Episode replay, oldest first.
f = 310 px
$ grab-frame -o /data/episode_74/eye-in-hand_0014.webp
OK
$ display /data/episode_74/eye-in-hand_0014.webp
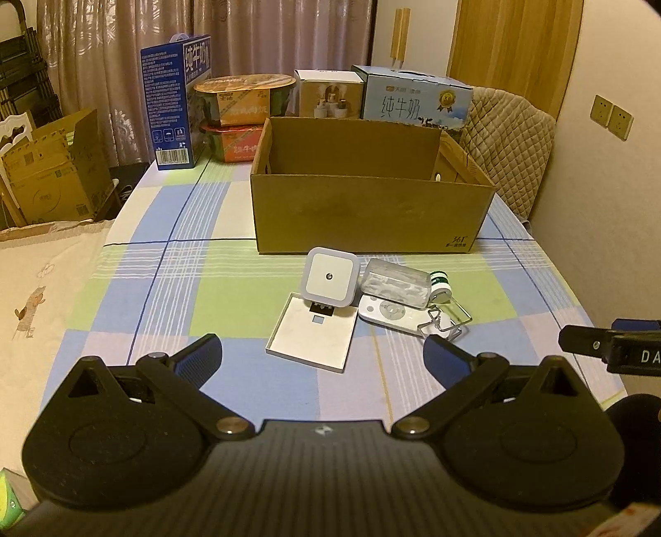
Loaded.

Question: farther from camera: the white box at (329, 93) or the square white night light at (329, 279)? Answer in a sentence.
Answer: Comparing the square white night light at (329, 279) and the white box at (329, 93), the more distant object is the white box.

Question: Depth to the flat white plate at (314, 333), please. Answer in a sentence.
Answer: In this image, the depth of the flat white plate at (314, 333) is roughly 34.9 centimeters.

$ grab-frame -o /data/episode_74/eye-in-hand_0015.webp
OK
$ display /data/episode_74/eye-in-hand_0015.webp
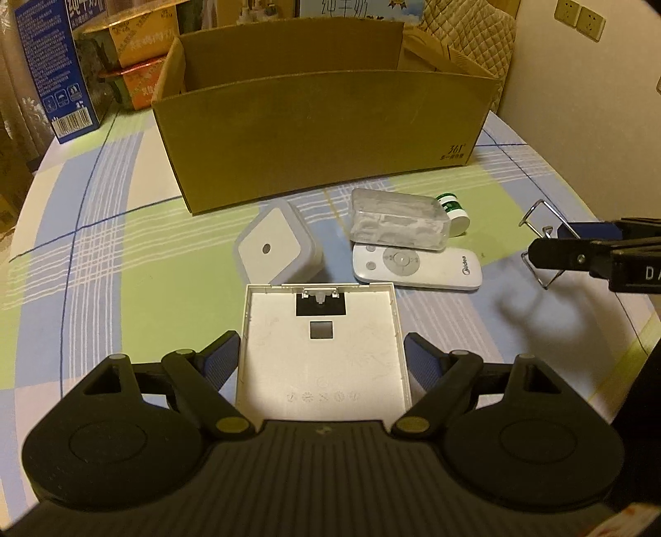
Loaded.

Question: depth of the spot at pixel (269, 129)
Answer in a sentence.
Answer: The spot at pixel (269, 129) has a depth from the camera of 23.4 centimeters.

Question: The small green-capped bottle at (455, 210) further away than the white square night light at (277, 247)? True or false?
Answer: true

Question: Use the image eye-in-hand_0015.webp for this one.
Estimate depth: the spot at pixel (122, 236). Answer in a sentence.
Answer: The z-distance from the camera to the spot at pixel (122, 236) is 26.8 centimeters.

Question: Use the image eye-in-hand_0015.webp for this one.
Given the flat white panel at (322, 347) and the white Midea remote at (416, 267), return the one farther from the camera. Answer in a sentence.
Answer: From the camera's viewpoint, the farther of the flat white panel at (322, 347) and the white Midea remote at (416, 267) is the white Midea remote.

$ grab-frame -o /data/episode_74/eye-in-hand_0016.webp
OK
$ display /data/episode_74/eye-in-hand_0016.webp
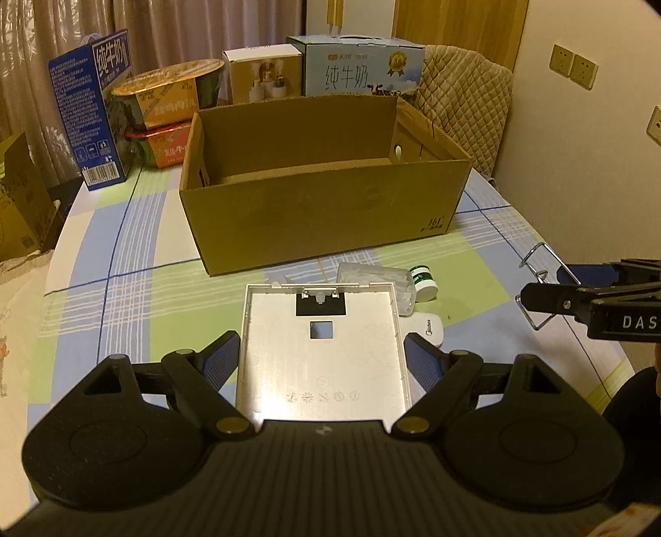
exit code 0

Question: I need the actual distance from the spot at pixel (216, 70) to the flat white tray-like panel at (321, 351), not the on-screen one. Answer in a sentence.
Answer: A straight line from the spot at pixel (216, 70) to the flat white tray-like panel at (321, 351) would be 48.0 centimeters long.

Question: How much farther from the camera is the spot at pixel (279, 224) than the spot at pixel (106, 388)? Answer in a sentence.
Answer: Seen from the camera, the spot at pixel (279, 224) lies further off than the spot at pixel (106, 388) by about 25.6 centimeters.

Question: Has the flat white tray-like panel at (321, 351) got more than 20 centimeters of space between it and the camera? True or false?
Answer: false

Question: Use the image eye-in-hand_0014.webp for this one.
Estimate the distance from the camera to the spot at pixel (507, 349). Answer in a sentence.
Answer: The distance from the camera to the spot at pixel (507, 349) is 33.7 centimeters.

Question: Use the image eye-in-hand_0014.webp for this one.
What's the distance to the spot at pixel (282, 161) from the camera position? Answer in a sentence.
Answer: The distance from the camera to the spot at pixel (282, 161) is 55.7 centimeters.

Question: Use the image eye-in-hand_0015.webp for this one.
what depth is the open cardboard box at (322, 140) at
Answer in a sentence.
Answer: Looking through the camera, the open cardboard box at (322, 140) is about 26.1 centimeters away.

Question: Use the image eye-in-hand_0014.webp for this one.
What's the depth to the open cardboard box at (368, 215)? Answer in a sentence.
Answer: The z-distance from the camera to the open cardboard box at (368, 215) is 39.9 centimeters.

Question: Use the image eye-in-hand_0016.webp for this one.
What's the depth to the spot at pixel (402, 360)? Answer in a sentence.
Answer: The distance from the camera to the spot at pixel (402, 360) is 14.7 centimeters.

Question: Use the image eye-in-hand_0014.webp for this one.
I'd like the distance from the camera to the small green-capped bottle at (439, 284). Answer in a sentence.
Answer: The z-distance from the camera to the small green-capped bottle at (439, 284) is 38.0 centimeters.

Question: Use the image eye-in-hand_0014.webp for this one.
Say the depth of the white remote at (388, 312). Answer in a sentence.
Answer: Relative to the camera, the white remote at (388, 312) sits at a depth of 35.9 centimeters.

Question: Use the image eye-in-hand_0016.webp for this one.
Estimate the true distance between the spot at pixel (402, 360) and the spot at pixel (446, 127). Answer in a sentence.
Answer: The real-world distance between the spot at pixel (402, 360) and the spot at pixel (446, 127) is approximately 84.7 centimeters.

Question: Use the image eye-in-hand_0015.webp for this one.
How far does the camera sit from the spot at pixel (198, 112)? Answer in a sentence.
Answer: Along the camera's viewing axis, the spot at pixel (198, 112) is 19.9 centimeters out.

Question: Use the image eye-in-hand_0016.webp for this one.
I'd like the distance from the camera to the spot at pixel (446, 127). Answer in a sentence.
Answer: The camera sees the spot at pixel (446, 127) at a depth of 79.2 centimeters.

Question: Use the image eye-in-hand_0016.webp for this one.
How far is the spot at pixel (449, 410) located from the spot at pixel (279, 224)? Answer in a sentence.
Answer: The vector from the spot at pixel (449, 410) to the spot at pixel (279, 224) has a length of 28.4 centimeters.

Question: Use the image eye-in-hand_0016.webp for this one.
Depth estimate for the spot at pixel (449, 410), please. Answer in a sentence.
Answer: The camera sees the spot at pixel (449, 410) at a depth of 6.5 centimeters.

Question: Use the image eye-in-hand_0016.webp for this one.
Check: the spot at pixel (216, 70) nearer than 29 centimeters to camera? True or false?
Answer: false

